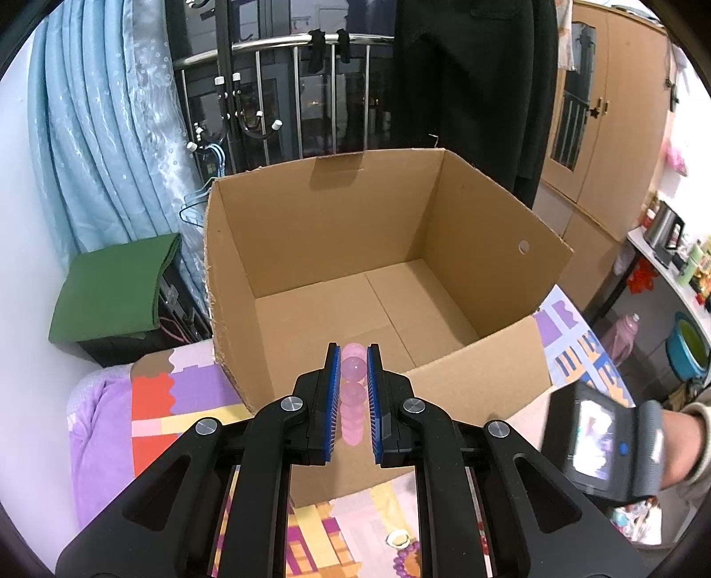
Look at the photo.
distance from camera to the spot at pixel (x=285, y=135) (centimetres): 86.5
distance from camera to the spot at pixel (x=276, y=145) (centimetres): 87.7
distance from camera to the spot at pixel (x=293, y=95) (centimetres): 75.2
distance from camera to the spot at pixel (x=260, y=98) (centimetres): 71.1
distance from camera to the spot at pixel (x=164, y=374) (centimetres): 32.5
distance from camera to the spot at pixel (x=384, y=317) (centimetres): 40.4
